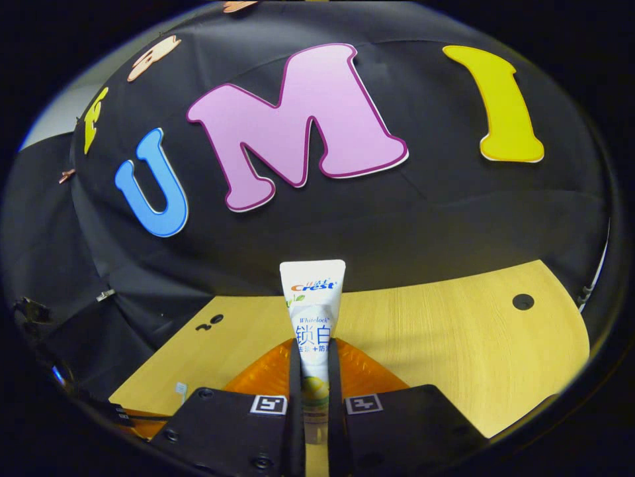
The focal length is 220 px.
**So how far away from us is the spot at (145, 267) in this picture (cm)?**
68.5 cm

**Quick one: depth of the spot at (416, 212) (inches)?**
14.0 in

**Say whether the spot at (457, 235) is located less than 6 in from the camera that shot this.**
no

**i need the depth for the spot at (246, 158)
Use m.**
0.346 m

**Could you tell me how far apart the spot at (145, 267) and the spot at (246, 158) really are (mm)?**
762 mm

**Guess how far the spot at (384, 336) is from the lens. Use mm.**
360 mm

